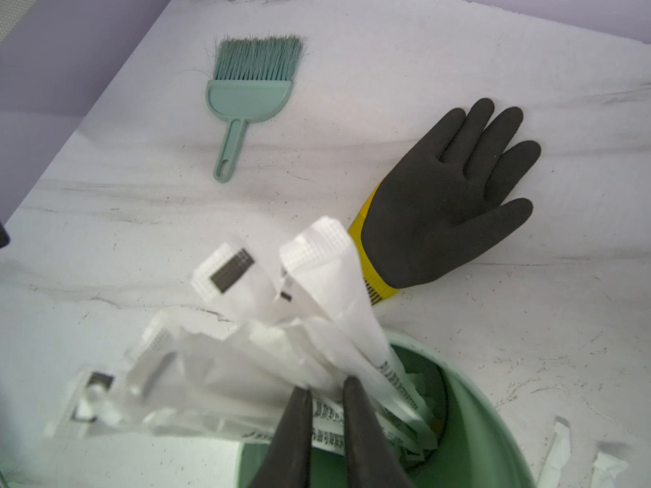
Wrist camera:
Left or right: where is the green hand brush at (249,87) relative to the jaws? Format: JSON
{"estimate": "left"}
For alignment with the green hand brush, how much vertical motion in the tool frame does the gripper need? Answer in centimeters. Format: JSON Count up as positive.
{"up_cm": 9.3}
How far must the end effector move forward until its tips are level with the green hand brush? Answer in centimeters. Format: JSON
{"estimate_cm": 33.2}
